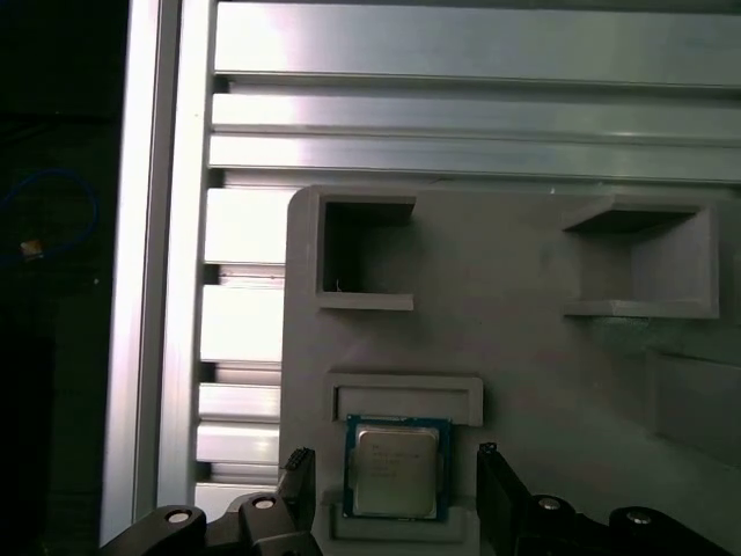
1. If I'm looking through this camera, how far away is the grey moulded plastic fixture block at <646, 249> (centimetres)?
16.5
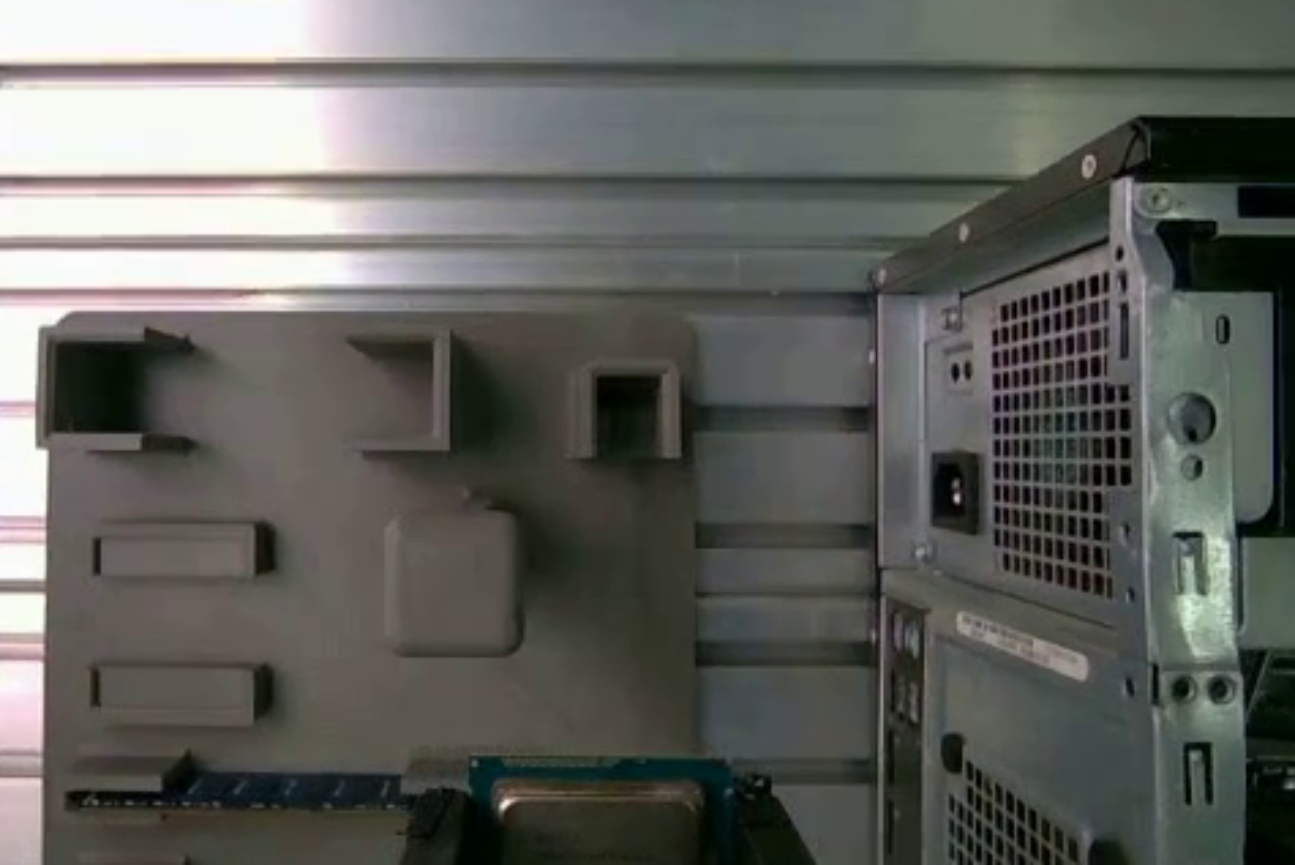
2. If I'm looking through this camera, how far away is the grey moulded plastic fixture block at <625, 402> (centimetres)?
35.3
